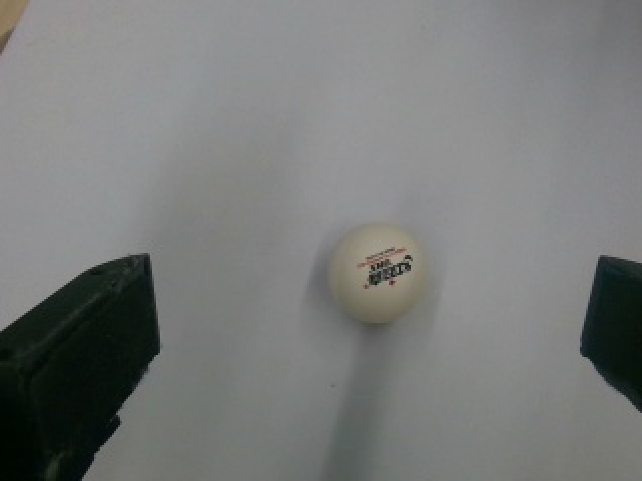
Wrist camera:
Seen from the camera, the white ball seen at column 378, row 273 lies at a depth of 16.1 cm.
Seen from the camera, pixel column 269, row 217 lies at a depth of 21.6 cm.
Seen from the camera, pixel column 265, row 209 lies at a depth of 21.7 cm.
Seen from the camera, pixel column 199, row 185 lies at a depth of 22.6 cm.
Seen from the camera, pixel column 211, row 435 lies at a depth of 19.2 cm.
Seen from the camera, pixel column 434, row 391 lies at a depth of 18.4 cm.
